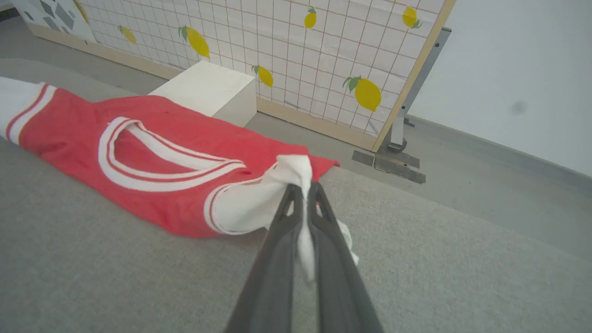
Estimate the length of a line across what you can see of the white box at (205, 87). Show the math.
Real size: about 27.5 cm
Endpoints: (174, 77), (255, 104)
Size in pixels = sqrt((255 - 174)^2 + (104 - 77)^2) = 85 px
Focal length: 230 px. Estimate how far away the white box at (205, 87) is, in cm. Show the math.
Distance from the camera = focal length * real size / size in pixels = 230 * 27.5 / 85 = 74.4 cm
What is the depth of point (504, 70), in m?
0.646
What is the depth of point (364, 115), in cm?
72.3
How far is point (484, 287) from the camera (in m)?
0.197
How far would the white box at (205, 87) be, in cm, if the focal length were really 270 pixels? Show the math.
Distance from the camera = focal length * real size / size in pixels = 270 * 27.5 / 85 = 87.4 cm
